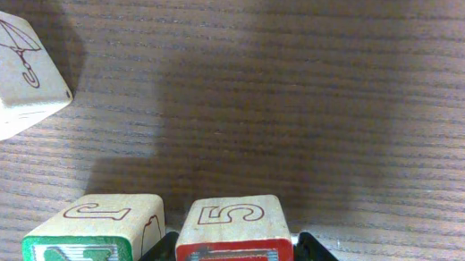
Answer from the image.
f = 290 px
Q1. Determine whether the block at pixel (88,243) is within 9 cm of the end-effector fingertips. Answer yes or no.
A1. yes

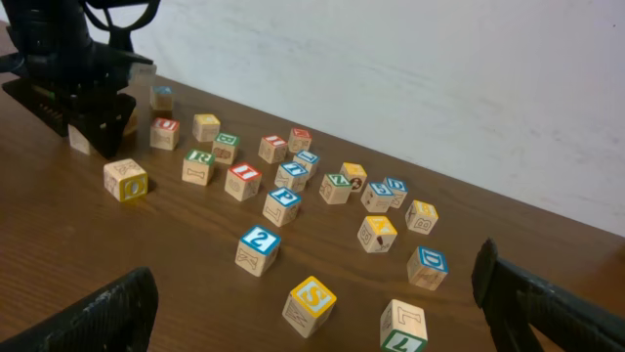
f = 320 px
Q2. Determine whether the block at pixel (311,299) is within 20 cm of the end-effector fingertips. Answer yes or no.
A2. yes

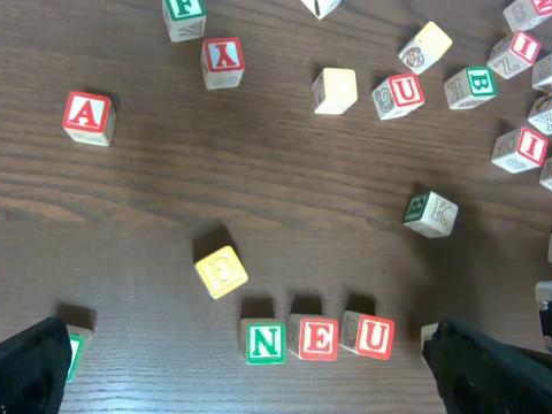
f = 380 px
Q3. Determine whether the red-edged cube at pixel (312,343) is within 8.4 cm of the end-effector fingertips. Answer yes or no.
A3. no

